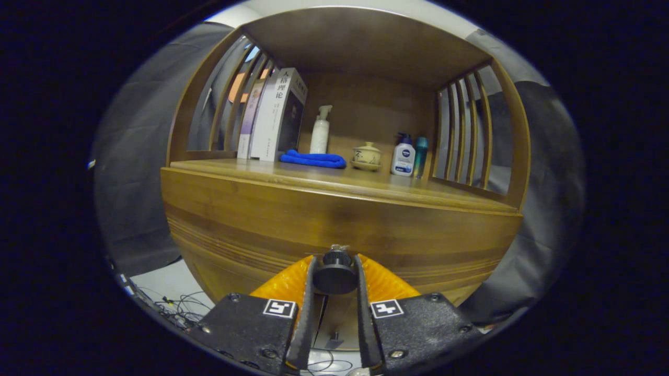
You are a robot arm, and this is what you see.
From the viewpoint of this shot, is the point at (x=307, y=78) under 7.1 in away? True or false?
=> False
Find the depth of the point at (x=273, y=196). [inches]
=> 5.5 in
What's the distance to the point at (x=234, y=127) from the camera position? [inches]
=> 12.7 in
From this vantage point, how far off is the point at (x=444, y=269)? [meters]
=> 0.148 m
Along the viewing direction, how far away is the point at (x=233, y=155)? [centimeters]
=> 33.1 cm
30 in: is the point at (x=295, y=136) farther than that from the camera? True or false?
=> False
